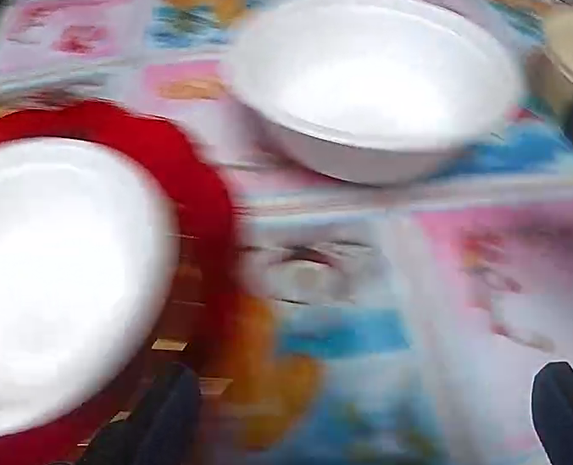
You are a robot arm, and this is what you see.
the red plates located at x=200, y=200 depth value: 7.9 inches.
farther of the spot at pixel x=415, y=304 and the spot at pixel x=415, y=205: The spot at pixel x=415, y=205.
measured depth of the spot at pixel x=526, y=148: 11.2 inches.
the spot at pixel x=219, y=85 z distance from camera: 12.5 inches.
